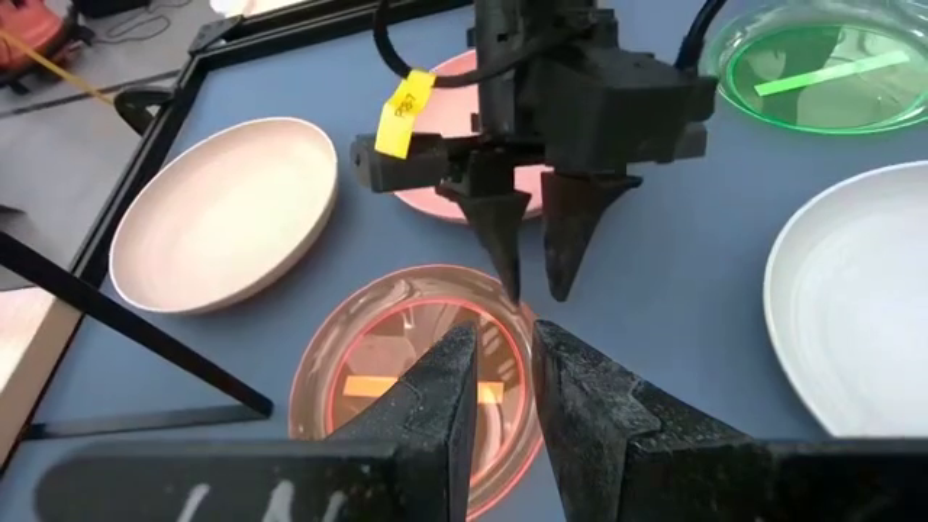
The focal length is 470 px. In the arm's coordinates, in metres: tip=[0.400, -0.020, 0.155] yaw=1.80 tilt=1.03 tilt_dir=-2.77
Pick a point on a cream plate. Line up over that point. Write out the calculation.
Cream plate: at (226, 216)
Spot straight below the gripper: (564, 496)
Offset right in the image ≈ -0.256 m
Offset up in the image ≈ 0.229 m
Image right, in the arm's axes = (cos(yaw), sin(yaw)) = (cos(1.80), sin(1.80)) = (-0.227, 0.974)
Image up, in the arm's axes = (-sin(yaw), cos(yaw)) = (-0.974, -0.227)
Move = offset right · image right + offset up · image up = -0.256 · (-0.227, 0.974) + 0.229 · (-0.974, -0.227) = (-0.165, -0.301) m
Target = tip + move = (0.400, -0.020) + (-0.165, -0.301) = (0.235, -0.321) m
Length of the move = √((-0.165)² + (-0.301)²) = 0.343 m
Lined up before moving (within 0.02 m)? 0.343 ≥ 0.02, so no
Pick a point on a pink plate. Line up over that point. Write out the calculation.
Pink plate: at (442, 118)
Spot straight below the gripper: (564, 496)
Offset right in the image ≈ -0.062 m
Offset up in the image ≈ 0.292 m
Image right, in the arm's axes = (cos(yaw), sin(yaw)) = (cos(1.80), sin(1.80)) = (-0.227, 0.974)
Image up, in the arm's axes = (-sin(yaw), cos(yaw)) = (-0.974, -0.227)
Move = offset right · image right + offset up · image up = -0.062 · (-0.227, 0.974) + 0.292 · (-0.974, -0.227) = (-0.270, -0.127) m
Target = tip + move = (0.400, -0.020) + (-0.270, -0.127) = (0.130, -0.147) m
Length of the move = √((-0.270)² + (-0.127)²) = 0.298 m
Lined up before moving (within 0.02 m)? 0.298 ≥ 0.02, so no
